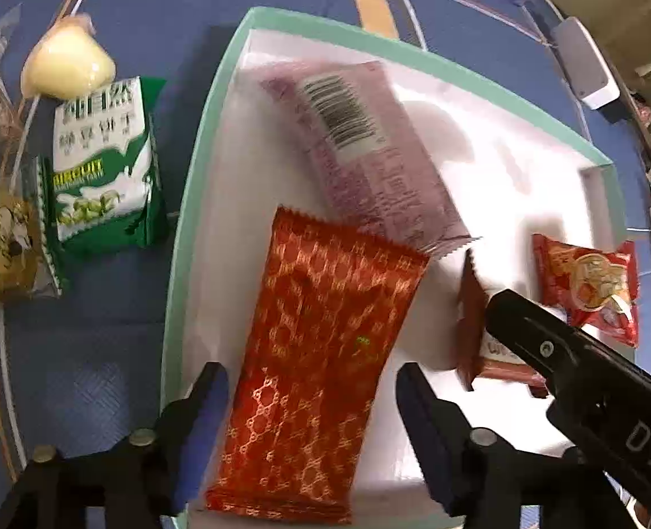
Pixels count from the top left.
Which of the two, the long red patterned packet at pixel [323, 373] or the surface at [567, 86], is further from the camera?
The surface at [567, 86].
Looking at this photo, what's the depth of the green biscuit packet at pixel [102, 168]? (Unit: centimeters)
10.5 cm.
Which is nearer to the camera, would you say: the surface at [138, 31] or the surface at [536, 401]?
The surface at [138, 31].
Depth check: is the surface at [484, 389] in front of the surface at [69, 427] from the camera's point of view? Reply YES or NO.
NO.
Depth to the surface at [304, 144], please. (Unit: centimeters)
13.8 cm.
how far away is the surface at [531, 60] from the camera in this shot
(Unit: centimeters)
25.2 cm.
